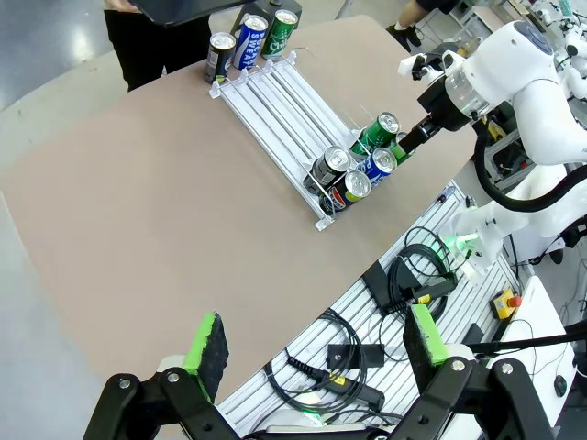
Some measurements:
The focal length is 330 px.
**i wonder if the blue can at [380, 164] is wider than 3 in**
no

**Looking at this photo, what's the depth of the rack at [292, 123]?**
around 27.8 in

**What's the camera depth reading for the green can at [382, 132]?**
around 24.3 in

